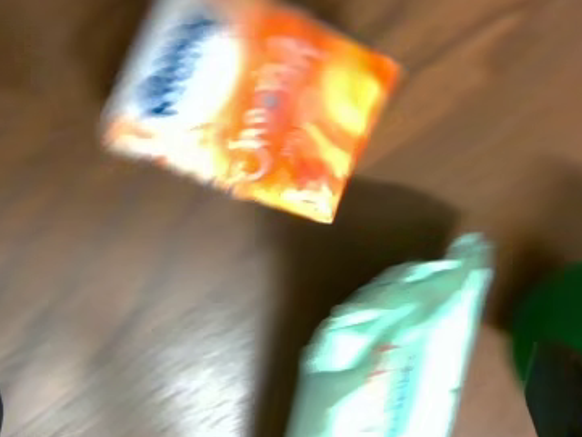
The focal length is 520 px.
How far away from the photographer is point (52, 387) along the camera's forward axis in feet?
0.572

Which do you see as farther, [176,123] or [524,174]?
[524,174]

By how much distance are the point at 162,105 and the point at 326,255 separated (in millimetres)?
90

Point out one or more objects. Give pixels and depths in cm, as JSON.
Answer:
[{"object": "pale green pouch", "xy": [376, 386], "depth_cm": 17.3}, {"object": "orange packet", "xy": [247, 84], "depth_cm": 14.0}]

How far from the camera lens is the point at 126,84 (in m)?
0.133

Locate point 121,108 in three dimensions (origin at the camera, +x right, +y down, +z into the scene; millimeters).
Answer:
(-44, -29, 133)

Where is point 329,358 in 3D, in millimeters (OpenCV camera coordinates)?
(12, 45, 169)

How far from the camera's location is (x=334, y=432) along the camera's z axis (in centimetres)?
17.5

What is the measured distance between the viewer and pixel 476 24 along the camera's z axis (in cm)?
19.5

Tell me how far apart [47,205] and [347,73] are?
3.92 inches

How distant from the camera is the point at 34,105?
5.85 inches

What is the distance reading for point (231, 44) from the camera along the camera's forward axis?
137 mm

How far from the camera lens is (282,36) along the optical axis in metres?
0.141

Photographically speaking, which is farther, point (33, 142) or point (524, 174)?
point (524, 174)

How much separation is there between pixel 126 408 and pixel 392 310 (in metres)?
0.101

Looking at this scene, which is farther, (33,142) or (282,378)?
(282,378)

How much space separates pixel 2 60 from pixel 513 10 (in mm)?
178

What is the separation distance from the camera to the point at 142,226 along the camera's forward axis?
0.170 m
